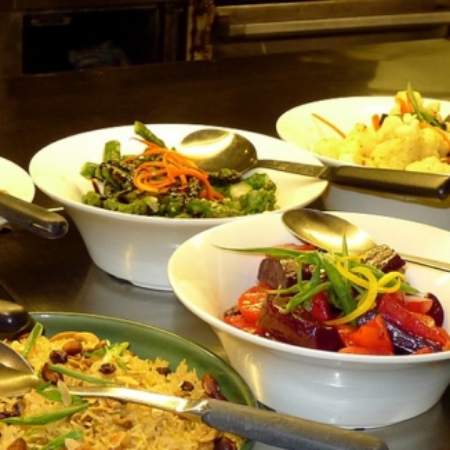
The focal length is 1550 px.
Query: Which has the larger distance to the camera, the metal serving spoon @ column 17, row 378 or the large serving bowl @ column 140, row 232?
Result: The large serving bowl is further away.
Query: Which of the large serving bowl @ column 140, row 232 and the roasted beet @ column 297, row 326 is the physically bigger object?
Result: The large serving bowl, by longest dimension.
